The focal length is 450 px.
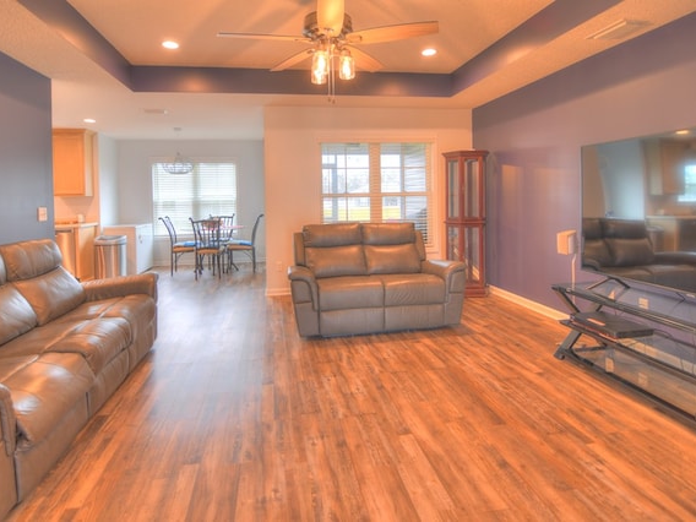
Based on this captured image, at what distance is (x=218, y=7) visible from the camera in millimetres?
3436

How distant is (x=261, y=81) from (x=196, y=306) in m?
2.70

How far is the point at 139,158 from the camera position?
8589 mm

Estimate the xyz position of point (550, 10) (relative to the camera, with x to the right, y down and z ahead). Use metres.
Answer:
(1.56, -1.93, 3.52)

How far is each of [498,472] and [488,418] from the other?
52 centimetres

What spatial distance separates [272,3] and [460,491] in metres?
3.44

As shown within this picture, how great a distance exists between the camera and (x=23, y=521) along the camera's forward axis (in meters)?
1.67

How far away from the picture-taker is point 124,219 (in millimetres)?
8632

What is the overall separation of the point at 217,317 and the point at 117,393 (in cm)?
197

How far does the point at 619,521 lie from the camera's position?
172 centimetres

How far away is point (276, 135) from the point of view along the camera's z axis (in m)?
5.75

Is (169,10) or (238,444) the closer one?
(238,444)

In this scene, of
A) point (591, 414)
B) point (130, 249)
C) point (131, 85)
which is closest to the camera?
point (591, 414)

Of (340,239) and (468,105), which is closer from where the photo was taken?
(340,239)

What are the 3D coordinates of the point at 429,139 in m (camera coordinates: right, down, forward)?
(1.10, -1.66, 6.16)

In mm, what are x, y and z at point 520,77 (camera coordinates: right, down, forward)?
(1736, -1853, 4610)

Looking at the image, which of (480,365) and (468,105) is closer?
(480,365)

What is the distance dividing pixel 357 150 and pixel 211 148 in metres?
4.04

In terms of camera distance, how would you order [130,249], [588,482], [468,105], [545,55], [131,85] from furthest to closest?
1. [130,249]
2. [468,105]
3. [131,85]
4. [545,55]
5. [588,482]

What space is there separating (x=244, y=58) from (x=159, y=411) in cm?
354

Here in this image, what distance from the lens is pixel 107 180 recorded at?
7.86 metres

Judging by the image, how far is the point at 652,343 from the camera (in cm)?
304

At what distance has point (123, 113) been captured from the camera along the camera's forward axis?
19.2 ft
